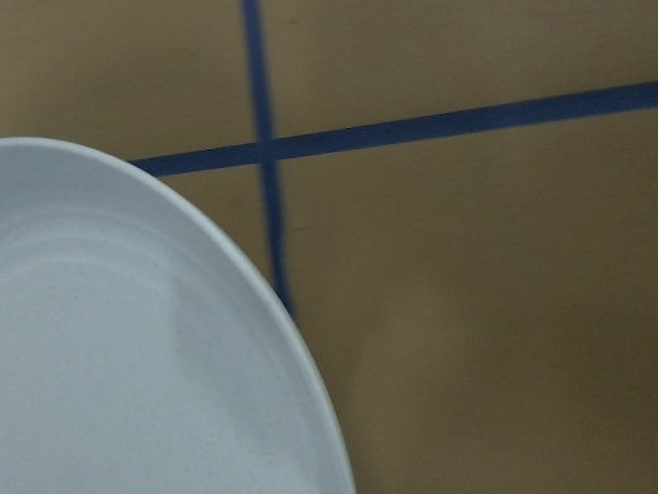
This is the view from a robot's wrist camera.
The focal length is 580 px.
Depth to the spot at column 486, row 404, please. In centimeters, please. Around 24.9 centimeters.
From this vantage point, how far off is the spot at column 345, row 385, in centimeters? About 26.4 centimeters from the camera.
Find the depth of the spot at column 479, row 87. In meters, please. Roughly 0.245 meters.
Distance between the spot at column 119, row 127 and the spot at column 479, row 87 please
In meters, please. Just about 0.176 meters.
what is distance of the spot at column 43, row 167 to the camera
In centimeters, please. About 18.8 centimeters.
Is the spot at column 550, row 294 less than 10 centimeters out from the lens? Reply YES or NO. NO
